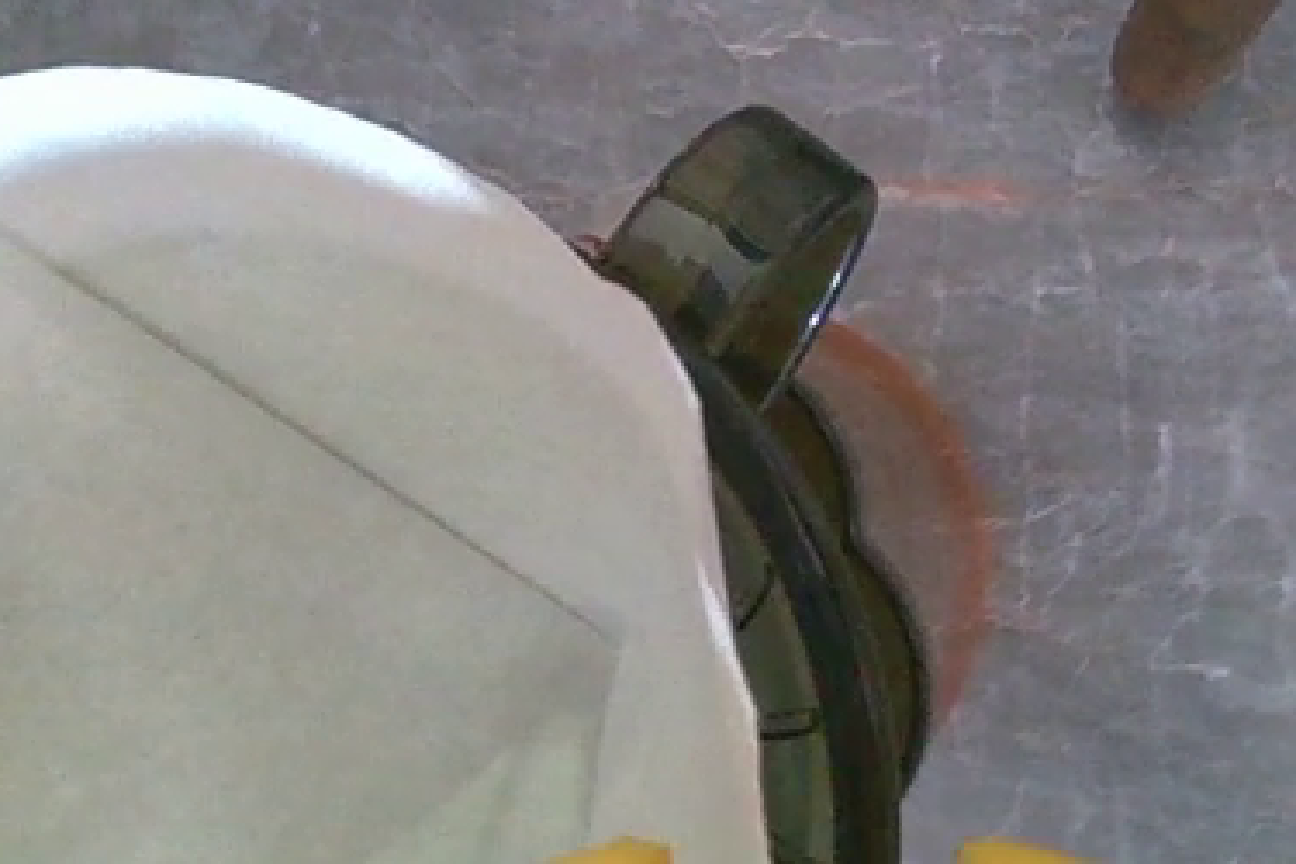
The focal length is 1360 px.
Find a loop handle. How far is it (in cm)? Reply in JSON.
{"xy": [748, 236], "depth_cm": 11.6}
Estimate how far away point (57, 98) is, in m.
0.10
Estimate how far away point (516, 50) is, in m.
0.28
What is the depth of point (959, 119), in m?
0.27
